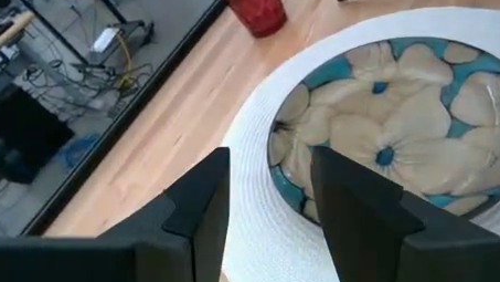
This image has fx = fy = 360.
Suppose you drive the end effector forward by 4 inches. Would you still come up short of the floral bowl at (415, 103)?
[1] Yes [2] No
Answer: 1
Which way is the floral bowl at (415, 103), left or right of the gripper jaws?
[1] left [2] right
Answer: 2
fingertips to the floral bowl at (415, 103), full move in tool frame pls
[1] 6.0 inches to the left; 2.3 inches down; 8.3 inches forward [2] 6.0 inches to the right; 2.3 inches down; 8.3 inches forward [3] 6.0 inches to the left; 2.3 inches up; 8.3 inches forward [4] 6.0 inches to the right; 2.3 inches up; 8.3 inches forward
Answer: 2
